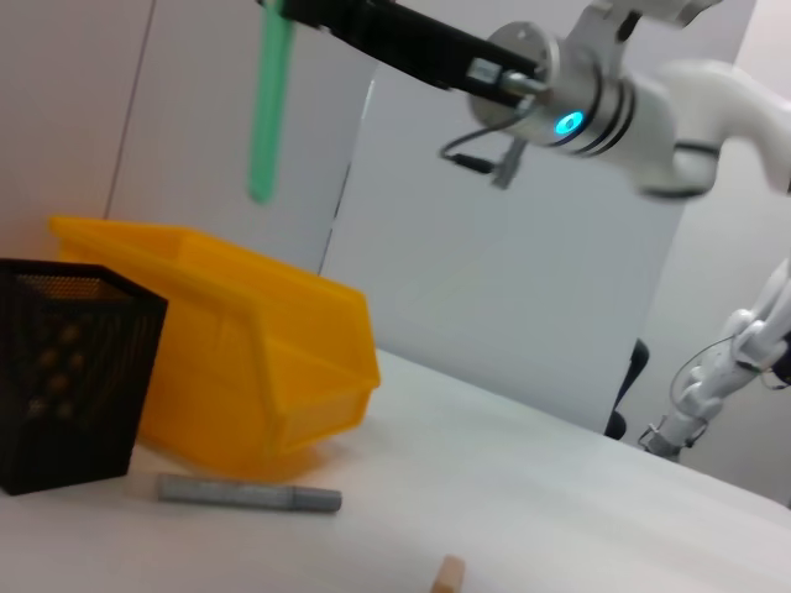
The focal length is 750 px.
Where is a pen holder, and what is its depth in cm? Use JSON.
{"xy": [68, 372], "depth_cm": 39.9}
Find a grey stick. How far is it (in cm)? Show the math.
Pixel: (249, 496)
Endpoints: (156, 487), (341, 504)
Apparent size = sqrt((341 - 156)**2 + (504 - 487)**2) = 186 px
Real size ~ 11.3 cm
Distance from the camera = focal length * real size / apparent size = 750 * 11.3 / 186 = 45.6 cm
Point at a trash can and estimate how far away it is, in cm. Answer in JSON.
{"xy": [249, 358], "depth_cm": 46.0}
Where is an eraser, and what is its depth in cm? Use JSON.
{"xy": [448, 575], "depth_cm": 42.9}
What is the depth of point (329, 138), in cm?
90.1
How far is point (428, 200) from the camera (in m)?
0.943
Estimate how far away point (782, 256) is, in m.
2.319
